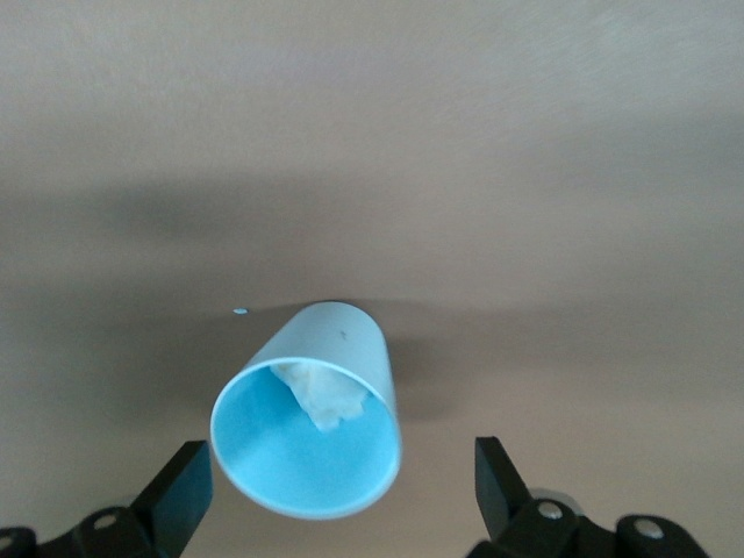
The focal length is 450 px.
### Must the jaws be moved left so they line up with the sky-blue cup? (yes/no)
Yes

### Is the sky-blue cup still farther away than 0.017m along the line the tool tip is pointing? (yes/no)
Yes

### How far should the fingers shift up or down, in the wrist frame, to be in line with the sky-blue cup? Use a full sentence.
The up/down offset of the sky-blue cup from the tool axis, in the gripper's own frame, is 0.027m down.

